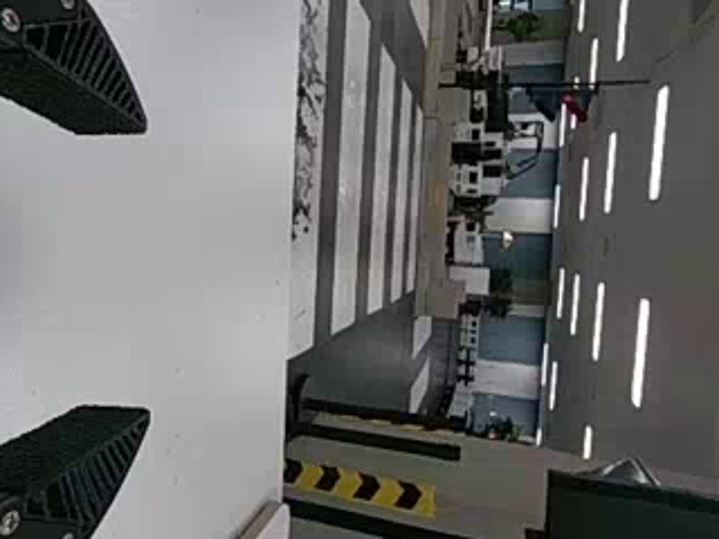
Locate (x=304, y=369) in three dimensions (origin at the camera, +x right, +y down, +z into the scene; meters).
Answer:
(-0.318, 0.567, 2.755)

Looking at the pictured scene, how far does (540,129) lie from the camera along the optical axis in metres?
11.215

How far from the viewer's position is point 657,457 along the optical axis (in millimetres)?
5050

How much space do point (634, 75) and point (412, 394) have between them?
5.305 m

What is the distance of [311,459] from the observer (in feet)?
7.979

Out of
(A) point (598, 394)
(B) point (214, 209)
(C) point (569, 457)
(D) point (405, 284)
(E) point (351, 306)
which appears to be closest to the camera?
(B) point (214, 209)

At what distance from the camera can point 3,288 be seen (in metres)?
0.228

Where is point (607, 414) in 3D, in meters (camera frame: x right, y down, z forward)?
(3.403, 2.001, 6.945)

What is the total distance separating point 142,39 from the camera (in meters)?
0.311

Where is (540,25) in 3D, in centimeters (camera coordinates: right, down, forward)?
(457.2, -621.7, 1265.7)

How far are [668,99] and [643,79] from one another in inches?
41.36

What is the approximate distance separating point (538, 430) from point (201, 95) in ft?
44.035

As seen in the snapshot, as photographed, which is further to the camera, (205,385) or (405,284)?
(405,284)

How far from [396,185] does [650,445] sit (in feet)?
12.432

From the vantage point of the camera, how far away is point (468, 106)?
21.403ft

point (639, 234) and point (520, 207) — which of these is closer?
point (639, 234)

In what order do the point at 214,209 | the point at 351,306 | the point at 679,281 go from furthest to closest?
1. the point at 679,281
2. the point at 351,306
3. the point at 214,209

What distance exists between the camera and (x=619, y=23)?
7.763 meters

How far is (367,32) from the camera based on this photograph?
138.11 inches

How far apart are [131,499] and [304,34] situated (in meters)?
2.490

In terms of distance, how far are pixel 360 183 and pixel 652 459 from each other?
4.257 meters

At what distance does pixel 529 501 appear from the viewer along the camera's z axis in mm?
2180

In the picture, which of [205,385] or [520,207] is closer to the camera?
[205,385]
